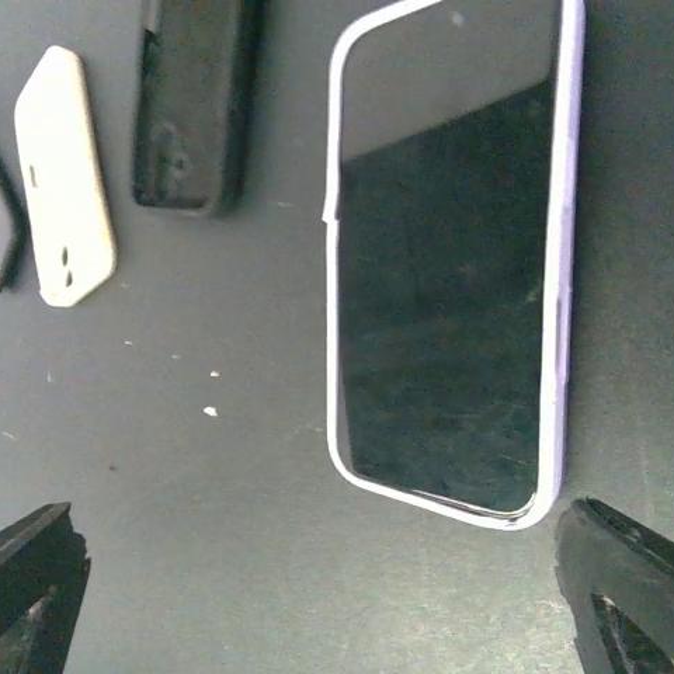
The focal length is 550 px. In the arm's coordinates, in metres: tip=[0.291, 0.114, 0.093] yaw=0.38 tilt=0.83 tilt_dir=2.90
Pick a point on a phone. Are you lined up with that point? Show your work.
Phone: pixel (452, 280)
Going straight down, the gripper lands at: (500, 457)
Error right in the picture ≈ -0.014 m
Error up in the picture ≈ 0.050 m
Picture right, in the arm's axes = (cos(yaw), sin(yaw)) = (cos(0.38), sin(0.38)) = (0.929, 0.371)
Picture up, in the arm's axes = (-sin(yaw), cos(yaw)) = (-0.371, 0.929)
Move = error right * picture right + error up * picture up = -0.014 * (0.929, 0.371) + 0.050 * (-0.371, 0.929) = (-0.032, 0.041) m
Goal = tip + move = (0.291, 0.114) + (-0.032, 0.041) = (0.259, 0.155) m
Distance to move = sqrt((-0.032)^2 + 0.041^2) = 0.052 m
Lined up (within 0.02 m)? 0.052 >= 0.02, so no
